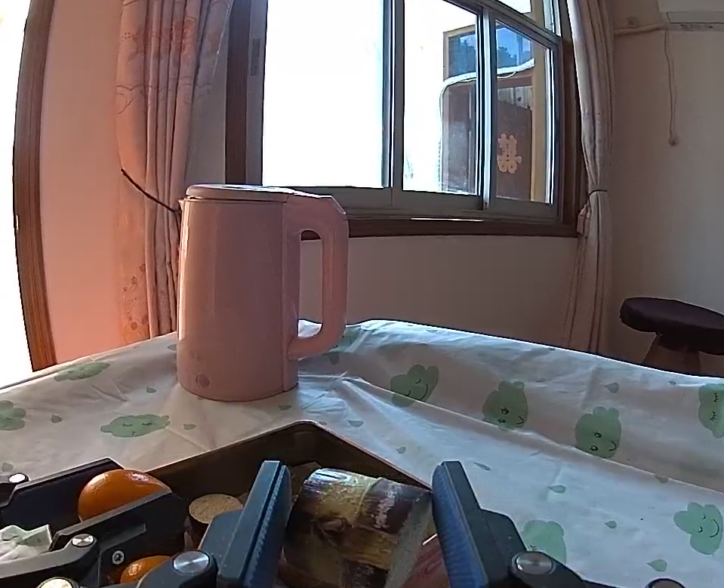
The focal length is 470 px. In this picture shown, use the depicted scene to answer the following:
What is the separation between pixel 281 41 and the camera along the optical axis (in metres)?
1.257

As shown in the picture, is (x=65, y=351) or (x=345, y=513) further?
(x=65, y=351)

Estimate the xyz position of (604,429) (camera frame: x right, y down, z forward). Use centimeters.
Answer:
(21.5, 11.3, 35.6)

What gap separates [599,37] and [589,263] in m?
1.225

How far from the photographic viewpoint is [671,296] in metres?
2.068

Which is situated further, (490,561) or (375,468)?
(375,468)

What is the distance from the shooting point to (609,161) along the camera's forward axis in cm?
212.9

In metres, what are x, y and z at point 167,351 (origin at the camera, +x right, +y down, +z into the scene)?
(-0.237, 0.066, 0.529)

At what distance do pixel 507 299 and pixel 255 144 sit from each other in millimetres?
1258

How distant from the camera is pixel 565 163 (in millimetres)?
2161

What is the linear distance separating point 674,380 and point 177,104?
41.02 inches

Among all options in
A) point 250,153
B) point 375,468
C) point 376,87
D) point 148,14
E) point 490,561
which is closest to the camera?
point 490,561

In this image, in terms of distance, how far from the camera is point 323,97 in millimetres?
1389

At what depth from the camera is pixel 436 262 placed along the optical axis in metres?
1.654

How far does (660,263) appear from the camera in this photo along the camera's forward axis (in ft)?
6.920

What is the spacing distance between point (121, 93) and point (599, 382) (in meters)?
1.057

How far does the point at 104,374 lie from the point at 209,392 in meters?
0.127

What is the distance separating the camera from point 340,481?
108mm

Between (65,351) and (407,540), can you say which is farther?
(65,351)

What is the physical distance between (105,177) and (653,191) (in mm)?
2458

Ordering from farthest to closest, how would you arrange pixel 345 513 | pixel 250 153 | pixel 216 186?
pixel 250 153 > pixel 216 186 > pixel 345 513

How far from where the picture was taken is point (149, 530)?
0.427 feet

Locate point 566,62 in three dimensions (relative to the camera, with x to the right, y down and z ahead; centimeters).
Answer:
(105.4, -124.5, 204.4)
